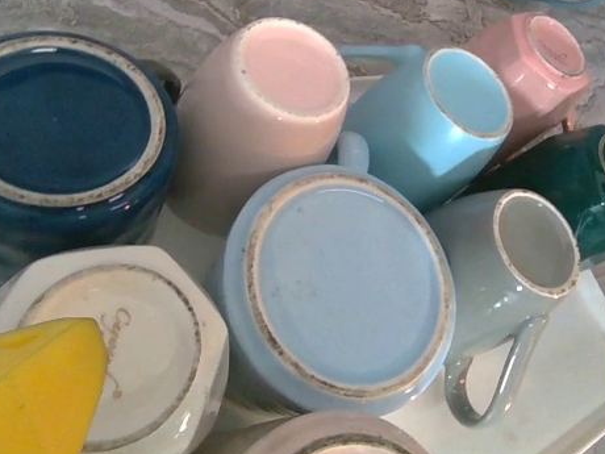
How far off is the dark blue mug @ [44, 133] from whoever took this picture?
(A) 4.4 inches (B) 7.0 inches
B
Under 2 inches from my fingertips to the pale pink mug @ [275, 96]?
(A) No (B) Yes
A
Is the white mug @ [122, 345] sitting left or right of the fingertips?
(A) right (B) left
B
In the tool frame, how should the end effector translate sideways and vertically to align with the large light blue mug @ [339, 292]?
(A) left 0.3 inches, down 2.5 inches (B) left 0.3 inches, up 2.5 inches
A
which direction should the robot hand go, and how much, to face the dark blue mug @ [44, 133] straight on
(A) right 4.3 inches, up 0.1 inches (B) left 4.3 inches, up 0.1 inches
B
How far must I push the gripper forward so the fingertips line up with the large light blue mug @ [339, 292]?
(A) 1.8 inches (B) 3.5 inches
B
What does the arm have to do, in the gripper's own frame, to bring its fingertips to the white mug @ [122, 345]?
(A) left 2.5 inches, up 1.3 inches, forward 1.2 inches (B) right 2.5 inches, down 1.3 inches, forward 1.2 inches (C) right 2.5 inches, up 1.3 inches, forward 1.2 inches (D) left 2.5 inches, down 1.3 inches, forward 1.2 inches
D
